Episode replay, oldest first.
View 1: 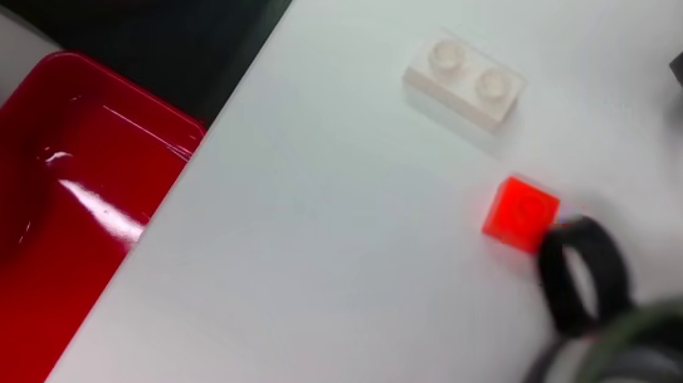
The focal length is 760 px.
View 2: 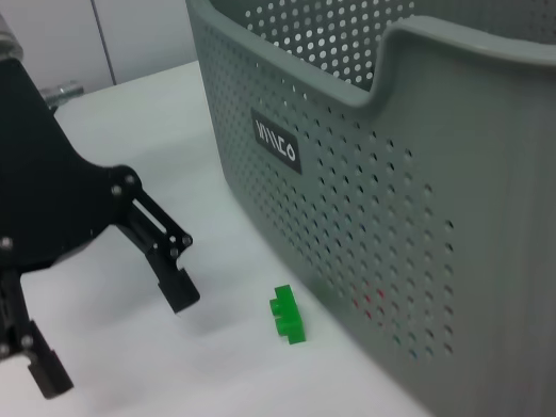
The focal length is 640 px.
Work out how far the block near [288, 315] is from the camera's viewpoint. about 35 cm
